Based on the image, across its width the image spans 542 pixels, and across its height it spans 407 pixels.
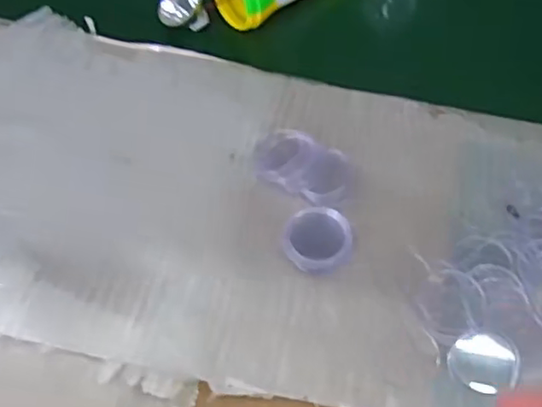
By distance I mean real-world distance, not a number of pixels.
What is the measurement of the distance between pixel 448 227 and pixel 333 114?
0.137 metres

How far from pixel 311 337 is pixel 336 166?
0.441ft

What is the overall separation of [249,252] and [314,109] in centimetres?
14.4

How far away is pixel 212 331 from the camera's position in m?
0.404

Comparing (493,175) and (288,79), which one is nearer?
(493,175)

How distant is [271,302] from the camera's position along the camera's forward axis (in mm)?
417

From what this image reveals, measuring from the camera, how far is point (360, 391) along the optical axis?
0.382 meters

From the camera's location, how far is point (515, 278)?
0.411m

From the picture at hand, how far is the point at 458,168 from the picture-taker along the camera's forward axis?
1.535ft

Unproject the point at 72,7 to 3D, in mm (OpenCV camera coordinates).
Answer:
(-336, -333, 1120)

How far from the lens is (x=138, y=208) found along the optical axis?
0.456m

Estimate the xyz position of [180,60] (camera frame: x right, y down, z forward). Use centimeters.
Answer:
(-7.5, -12.1, 54.4)

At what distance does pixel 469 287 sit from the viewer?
413 millimetres

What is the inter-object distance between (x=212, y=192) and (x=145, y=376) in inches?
5.62

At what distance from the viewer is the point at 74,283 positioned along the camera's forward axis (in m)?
0.427

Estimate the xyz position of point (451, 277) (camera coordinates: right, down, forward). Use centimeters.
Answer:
(12.8, 5.2, 41.8)

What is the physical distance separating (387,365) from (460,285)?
0.256ft

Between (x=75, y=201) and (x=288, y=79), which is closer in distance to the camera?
(x=75, y=201)

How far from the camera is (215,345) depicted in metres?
0.400

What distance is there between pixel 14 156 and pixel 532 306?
1.276 ft
